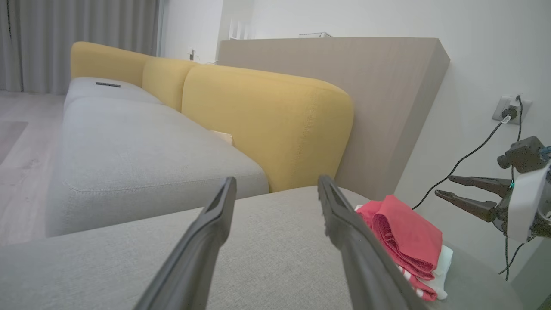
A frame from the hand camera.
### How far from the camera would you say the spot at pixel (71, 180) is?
43.1 centimetres

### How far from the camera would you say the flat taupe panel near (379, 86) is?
79.4 centimetres

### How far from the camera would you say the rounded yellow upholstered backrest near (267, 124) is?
80.3 centimetres

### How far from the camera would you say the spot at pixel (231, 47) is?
155.8 centimetres

